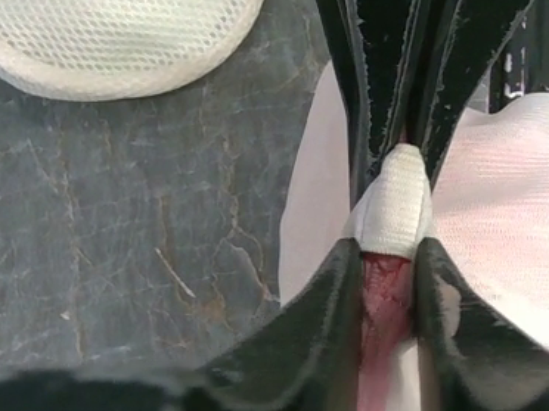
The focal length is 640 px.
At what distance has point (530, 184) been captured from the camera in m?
0.181

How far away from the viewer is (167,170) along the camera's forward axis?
36.2 cm

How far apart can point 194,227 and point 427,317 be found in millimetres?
265

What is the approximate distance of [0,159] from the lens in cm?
38.0

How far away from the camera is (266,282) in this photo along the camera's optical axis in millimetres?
342

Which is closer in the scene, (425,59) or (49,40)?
(425,59)

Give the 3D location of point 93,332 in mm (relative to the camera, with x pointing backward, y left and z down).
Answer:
(-353, 90, 64)

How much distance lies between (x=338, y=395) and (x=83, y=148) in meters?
0.319

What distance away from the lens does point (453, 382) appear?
2.72 inches

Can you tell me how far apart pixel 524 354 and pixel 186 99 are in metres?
0.311

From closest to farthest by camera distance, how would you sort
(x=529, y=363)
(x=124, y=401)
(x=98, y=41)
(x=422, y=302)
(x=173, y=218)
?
(x=124, y=401)
(x=529, y=363)
(x=422, y=302)
(x=98, y=41)
(x=173, y=218)

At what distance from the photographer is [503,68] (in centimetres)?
33.9

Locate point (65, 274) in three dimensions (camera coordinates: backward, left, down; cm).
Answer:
(-36.1, 10.6, 3.6)

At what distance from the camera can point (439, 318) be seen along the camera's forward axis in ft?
0.307

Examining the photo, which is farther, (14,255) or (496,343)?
(14,255)

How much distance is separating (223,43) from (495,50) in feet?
0.777

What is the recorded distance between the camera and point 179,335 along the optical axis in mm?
345

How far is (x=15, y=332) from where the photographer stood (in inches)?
14.18

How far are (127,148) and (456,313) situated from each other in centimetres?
29.8

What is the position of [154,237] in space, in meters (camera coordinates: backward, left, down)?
(-0.357, 0.061, 0.017)

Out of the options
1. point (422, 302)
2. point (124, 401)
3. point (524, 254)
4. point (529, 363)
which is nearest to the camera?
point (124, 401)

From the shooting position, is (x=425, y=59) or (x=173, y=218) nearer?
(x=425, y=59)

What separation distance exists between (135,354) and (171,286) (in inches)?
1.49
